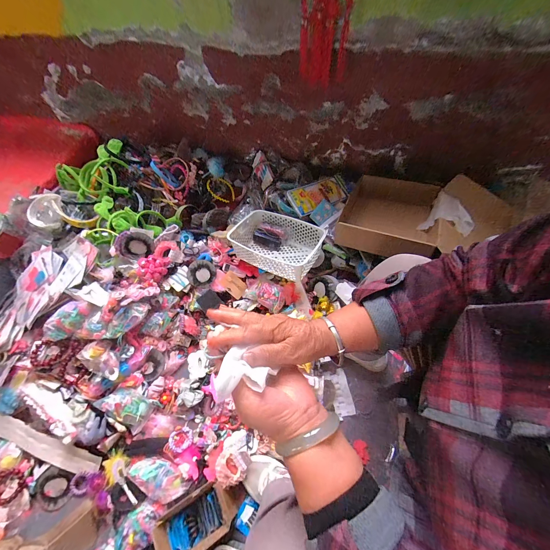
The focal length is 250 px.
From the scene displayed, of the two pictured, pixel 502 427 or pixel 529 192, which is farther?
pixel 529 192

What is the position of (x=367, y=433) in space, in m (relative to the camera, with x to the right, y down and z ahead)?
(0.251, 0.430, 0.690)

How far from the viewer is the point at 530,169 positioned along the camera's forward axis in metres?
0.965

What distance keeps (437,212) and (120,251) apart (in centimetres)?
98.3

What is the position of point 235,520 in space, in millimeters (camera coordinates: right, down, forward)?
(-95, 589, 611)

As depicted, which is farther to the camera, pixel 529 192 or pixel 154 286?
pixel 529 192

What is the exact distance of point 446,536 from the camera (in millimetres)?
212

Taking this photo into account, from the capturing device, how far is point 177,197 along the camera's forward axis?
1036 millimetres

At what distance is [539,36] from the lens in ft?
2.227

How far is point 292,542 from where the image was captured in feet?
0.890

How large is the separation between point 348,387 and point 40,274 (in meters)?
1.051

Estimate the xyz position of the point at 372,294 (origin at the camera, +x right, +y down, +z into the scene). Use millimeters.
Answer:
(124, 25, 325)

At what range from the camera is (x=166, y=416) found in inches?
28.71

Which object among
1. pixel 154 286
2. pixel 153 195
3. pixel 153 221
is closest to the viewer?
pixel 154 286

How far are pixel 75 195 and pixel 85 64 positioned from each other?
0.577 metres

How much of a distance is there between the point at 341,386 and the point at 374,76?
1.001 m

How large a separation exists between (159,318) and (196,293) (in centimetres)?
13.8

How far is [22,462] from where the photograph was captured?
67.7cm

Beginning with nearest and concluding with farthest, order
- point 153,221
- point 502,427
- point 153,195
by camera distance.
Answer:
point 502,427 → point 153,221 → point 153,195

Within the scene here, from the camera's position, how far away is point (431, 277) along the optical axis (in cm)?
32.2

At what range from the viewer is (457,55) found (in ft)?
2.450

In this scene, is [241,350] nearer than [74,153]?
Yes

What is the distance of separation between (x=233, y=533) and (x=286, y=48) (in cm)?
139.4
